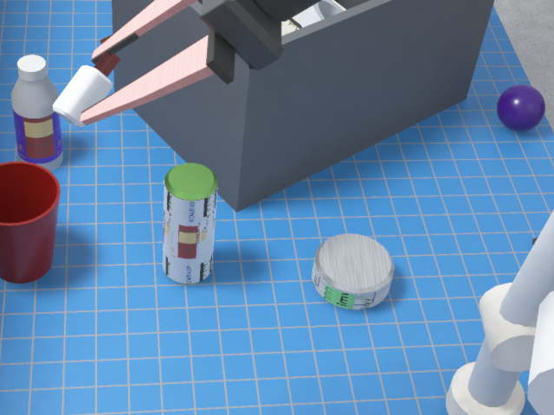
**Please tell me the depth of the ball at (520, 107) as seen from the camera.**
Roughly 127.1 cm from the viewpoint.

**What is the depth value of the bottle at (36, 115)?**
Maybe 112.0 cm.

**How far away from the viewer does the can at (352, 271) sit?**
Looks like 107.1 cm.

